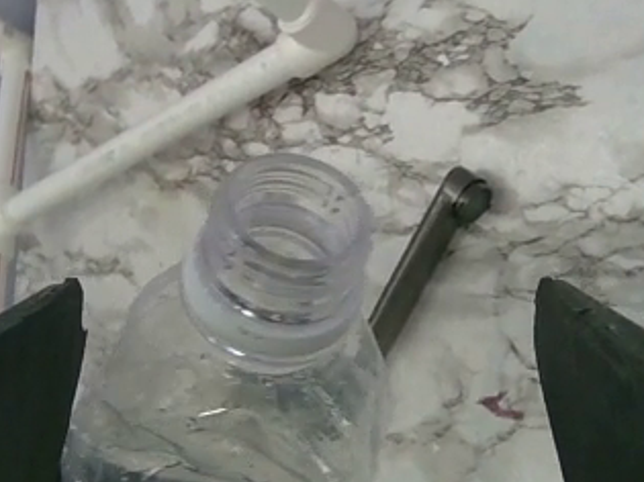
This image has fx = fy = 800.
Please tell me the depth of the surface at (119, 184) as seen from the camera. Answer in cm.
67.0
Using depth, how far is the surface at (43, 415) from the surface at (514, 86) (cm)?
35.7
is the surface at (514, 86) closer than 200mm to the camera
Nope
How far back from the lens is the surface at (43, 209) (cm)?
65.0
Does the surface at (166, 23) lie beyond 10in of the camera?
Yep
